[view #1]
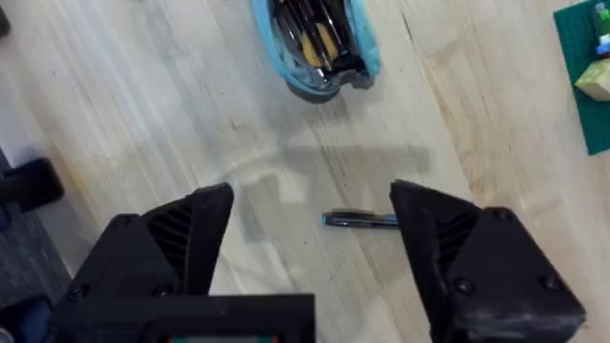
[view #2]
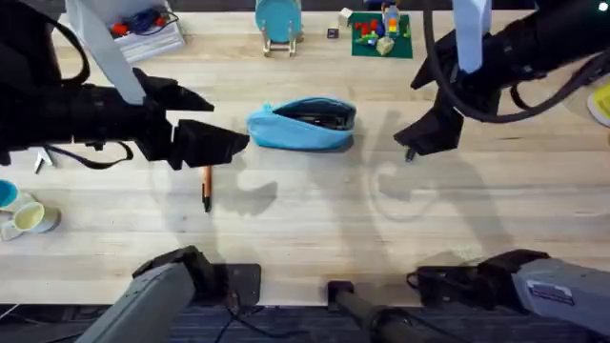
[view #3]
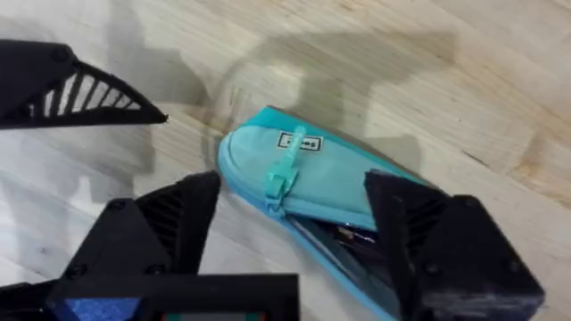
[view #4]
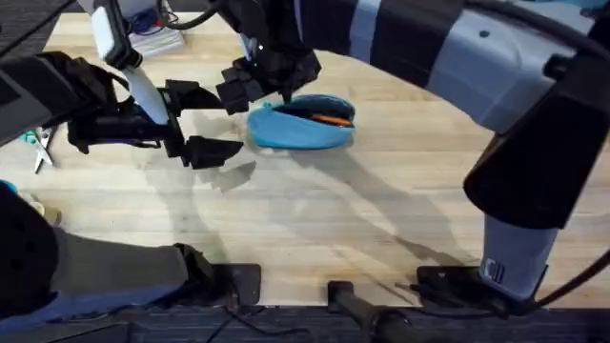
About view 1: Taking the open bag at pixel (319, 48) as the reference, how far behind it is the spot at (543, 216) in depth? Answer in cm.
~5.8 cm.

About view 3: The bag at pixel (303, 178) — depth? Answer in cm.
~21.9 cm.

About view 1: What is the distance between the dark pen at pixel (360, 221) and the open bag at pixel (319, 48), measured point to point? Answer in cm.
~18.4 cm.

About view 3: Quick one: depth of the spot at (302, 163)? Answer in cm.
~23.0 cm.

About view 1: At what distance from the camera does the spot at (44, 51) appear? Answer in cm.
~36.1 cm.

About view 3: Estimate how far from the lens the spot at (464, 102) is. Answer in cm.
~28.1 cm.

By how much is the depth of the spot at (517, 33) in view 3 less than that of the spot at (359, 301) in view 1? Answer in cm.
13.1 cm.

